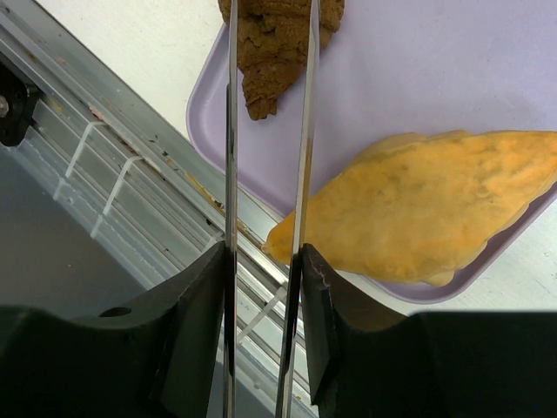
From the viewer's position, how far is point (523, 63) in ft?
0.60

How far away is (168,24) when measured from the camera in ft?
0.81

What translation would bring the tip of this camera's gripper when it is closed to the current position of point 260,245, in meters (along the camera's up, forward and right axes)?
(-0.008, 0.118, -0.008)

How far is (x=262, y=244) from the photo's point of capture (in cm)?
26.7

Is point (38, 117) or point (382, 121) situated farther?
point (38, 117)

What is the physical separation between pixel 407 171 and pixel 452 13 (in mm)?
96

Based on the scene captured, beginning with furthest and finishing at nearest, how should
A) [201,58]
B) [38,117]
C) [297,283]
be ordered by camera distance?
1. [38,117]
2. [201,58]
3. [297,283]

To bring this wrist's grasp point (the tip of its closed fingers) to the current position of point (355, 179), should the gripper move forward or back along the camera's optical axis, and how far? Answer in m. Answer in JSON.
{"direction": "forward", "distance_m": 0.036}

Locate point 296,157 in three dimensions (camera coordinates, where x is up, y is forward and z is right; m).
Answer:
(0.039, 0.234, 0.012)

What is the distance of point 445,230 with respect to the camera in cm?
16.3

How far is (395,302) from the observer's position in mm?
236

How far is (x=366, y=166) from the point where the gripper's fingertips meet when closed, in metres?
0.08

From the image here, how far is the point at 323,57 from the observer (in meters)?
0.21

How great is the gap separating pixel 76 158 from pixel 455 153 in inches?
12.24

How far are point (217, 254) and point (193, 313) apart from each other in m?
0.04

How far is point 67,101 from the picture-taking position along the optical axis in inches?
11.98

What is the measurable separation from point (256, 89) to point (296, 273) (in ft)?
0.40

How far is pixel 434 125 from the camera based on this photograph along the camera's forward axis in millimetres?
202

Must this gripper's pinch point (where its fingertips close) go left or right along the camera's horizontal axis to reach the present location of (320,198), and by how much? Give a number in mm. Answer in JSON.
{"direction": "right", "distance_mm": 31}

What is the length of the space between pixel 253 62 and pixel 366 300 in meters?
0.15

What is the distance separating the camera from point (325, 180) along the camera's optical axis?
23.0 centimetres

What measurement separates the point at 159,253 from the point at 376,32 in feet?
0.79

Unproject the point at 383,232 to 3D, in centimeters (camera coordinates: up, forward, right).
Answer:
(-1.0, 17.7, 5.4)

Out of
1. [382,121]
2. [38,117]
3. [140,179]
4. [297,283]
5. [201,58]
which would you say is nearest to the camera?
[297,283]

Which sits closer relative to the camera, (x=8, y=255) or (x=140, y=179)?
(x=140, y=179)

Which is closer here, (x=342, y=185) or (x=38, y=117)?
(x=342, y=185)

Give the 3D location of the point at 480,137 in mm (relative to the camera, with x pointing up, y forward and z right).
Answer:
(36, 157, 94)
